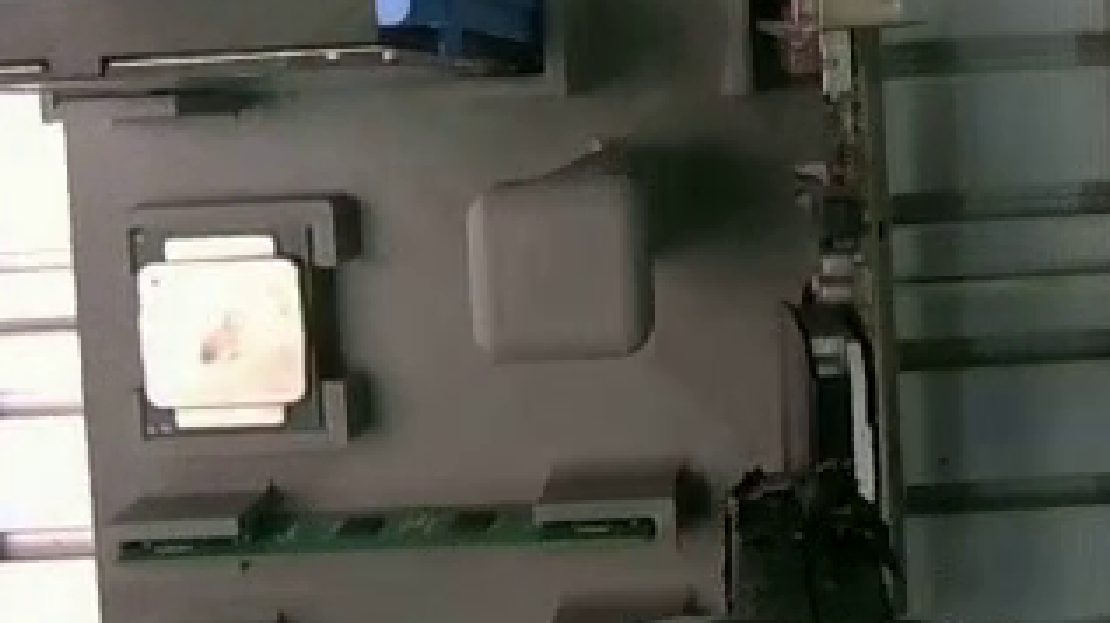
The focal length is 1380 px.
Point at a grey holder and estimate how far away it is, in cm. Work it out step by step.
Pixel: (565, 267)
Endpoints: (554, 172), (565, 357)
Size in the image = √((565 − 554)² + (357 − 172)²) = 185 px
Physical size ≈ 3.0 cm
Distance = focal length × physical size ÷ size in the image = 1380 × 3.0 ÷ 185 = 22.4 cm
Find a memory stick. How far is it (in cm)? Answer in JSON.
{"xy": [400, 526], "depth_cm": 35.5}
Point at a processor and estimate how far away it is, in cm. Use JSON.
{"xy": [218, 316], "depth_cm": 35.2}
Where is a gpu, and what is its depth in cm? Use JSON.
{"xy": [831, 316], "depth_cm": 30.0}
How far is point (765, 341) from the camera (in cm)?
36.9
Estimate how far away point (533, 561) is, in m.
0.37
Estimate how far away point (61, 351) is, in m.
0.38
